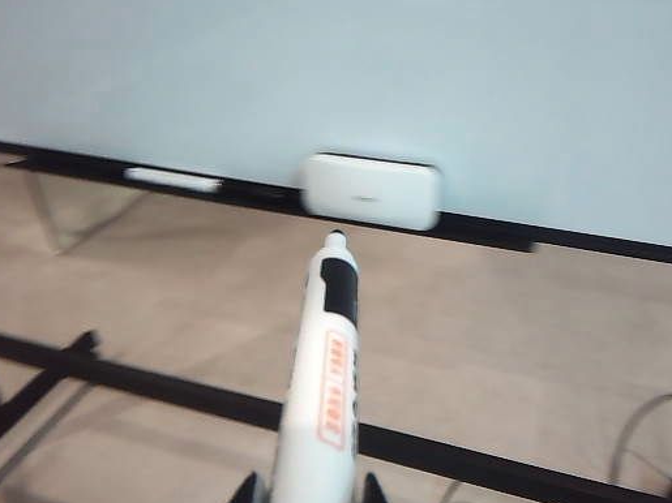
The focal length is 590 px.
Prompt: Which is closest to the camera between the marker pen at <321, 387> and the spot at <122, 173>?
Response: The marker pen at <321, 387>.

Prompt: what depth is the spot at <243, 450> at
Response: About 1.19m.

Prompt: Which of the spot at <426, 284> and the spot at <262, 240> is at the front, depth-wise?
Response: The spot at <426, 284>.

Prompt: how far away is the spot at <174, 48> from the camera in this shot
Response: About 0.58m.

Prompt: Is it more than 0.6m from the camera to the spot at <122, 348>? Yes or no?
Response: Yes.

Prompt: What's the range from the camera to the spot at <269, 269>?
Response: About 1.71m.

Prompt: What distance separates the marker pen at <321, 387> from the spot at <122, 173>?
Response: About 0.61m.

